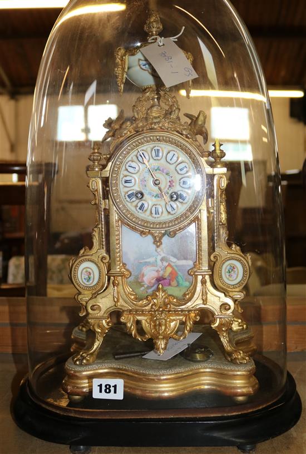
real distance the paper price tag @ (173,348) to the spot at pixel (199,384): 6 centimeters.
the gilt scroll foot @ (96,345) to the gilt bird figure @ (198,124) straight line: 27 centimeters.
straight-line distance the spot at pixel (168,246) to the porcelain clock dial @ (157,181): 7 centimeters.
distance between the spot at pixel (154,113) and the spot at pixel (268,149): 17 centimeters.
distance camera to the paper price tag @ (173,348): 92 centimeters.
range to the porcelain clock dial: 88 centimeters.
